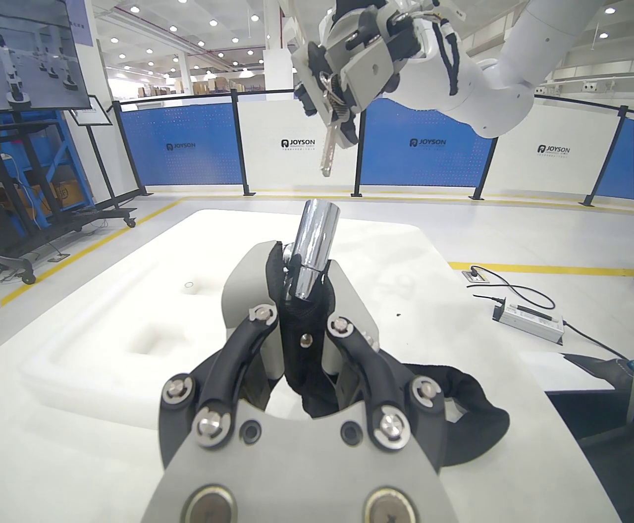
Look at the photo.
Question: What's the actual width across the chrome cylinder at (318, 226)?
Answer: 2cm

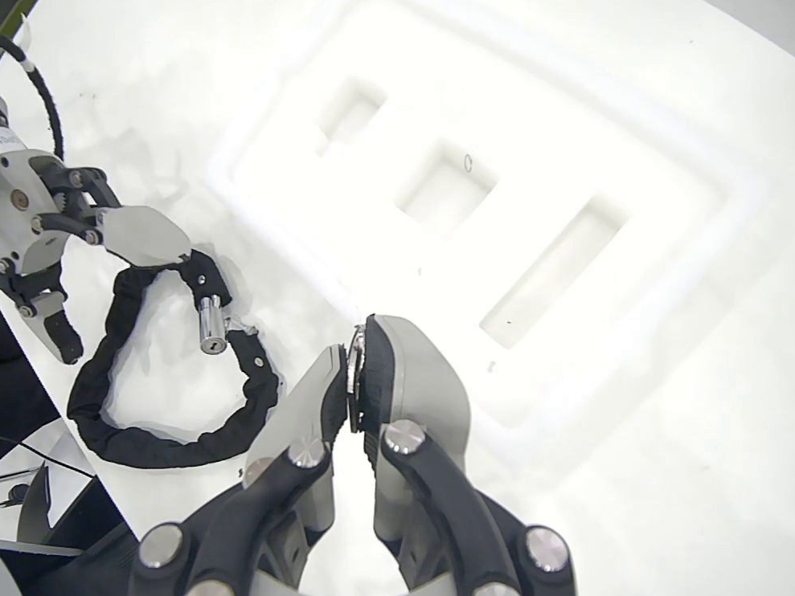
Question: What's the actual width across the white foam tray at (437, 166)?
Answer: 19cm

